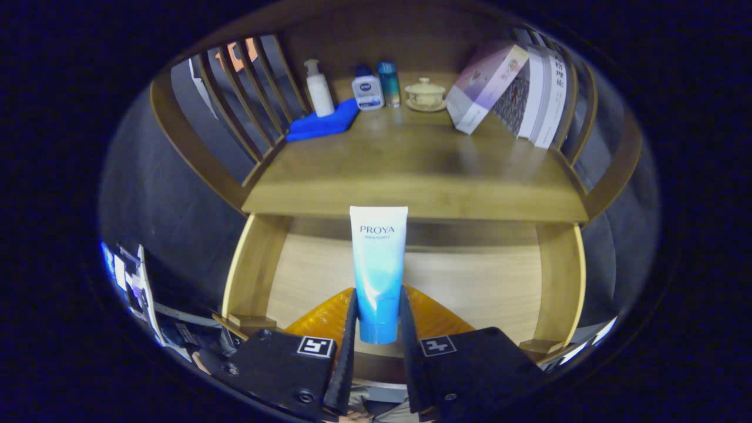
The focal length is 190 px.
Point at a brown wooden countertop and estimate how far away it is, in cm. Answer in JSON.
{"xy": [411, 170], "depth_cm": 23.1}
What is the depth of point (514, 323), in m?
0.19
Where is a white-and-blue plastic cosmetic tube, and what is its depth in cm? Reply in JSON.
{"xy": [378, 267], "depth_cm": 12.1}
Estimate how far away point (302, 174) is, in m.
0.26
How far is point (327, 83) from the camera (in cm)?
32.4
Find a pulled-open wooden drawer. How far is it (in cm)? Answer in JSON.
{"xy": [470, 282], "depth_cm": 24.7}
